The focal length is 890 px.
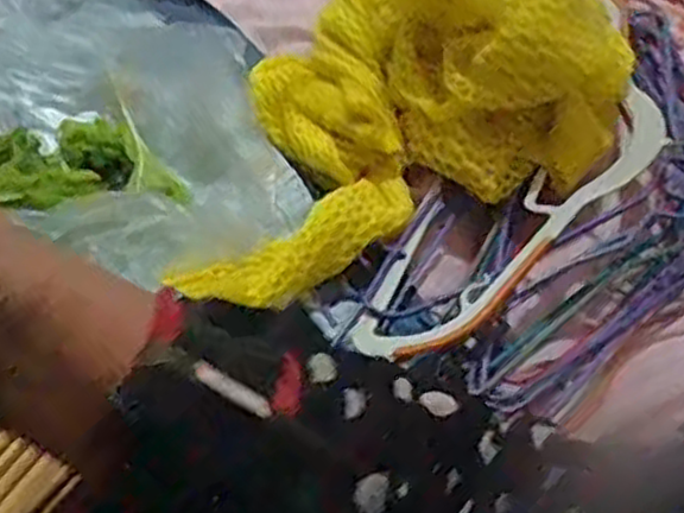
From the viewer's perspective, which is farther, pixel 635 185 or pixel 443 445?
pixel 635 185

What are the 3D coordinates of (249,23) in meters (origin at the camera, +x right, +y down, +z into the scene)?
(-0.076, -0.194, 0.726)

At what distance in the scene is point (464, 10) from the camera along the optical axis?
0.554 metres

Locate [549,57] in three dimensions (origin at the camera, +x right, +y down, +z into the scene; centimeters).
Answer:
(12.4, -11.9, 52.3)

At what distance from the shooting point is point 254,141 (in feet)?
1.918

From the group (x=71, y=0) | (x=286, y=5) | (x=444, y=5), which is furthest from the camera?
(x=286, y=5)

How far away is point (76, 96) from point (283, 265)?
8.24 inches

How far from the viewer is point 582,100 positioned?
56.6 centimetres

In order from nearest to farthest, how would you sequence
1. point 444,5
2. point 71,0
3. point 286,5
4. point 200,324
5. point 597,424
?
point 200,324, point 597,424, point 444,5, point 71,0, point 286,5

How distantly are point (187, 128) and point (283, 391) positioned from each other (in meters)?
0.349

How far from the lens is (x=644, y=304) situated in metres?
0.543

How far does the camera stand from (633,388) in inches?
20.01

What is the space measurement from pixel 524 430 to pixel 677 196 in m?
0.301

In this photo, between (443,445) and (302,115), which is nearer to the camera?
(443,445)

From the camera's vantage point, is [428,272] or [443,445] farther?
[428,272]

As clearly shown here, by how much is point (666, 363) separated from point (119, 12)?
45.2cm

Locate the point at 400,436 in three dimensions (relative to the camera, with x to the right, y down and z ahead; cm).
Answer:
(1.9, 5.8, 28.9)

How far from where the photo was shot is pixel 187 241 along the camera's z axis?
48.3 cm

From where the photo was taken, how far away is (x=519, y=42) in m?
0.522

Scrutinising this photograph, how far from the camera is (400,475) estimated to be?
0.283 metres

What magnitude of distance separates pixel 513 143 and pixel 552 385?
0.157 m

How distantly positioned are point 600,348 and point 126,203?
0.936ft

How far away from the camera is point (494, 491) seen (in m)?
0.287
